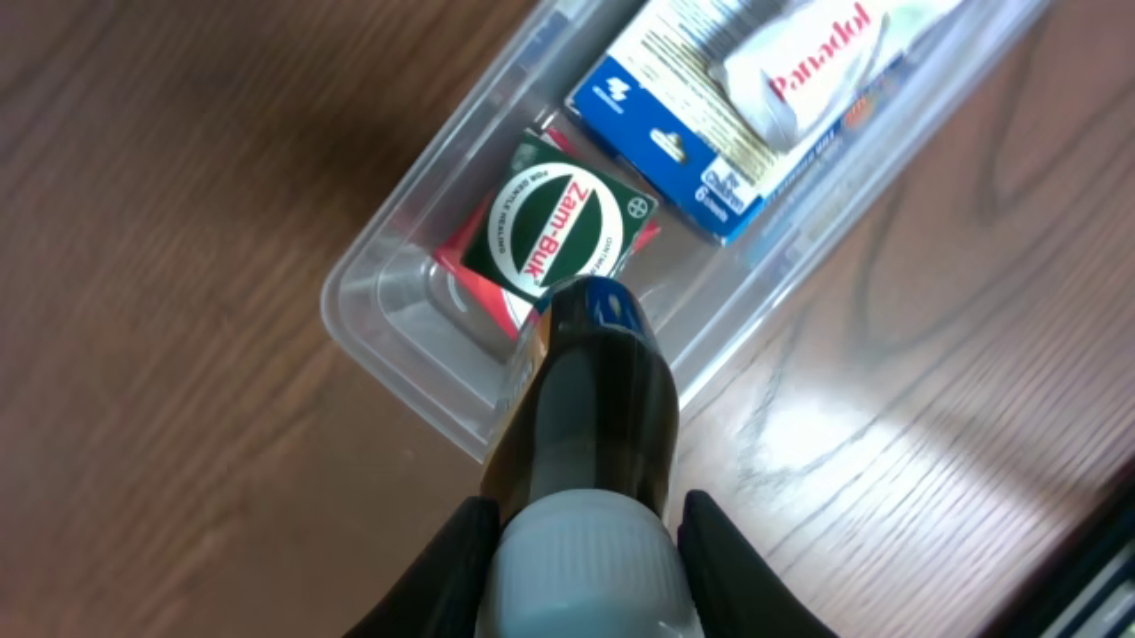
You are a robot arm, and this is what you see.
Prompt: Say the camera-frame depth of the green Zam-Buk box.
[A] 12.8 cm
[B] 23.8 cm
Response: [B]

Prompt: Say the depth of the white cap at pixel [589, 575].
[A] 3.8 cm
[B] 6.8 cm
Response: [B]

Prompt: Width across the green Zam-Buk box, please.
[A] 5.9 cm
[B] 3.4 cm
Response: [A]

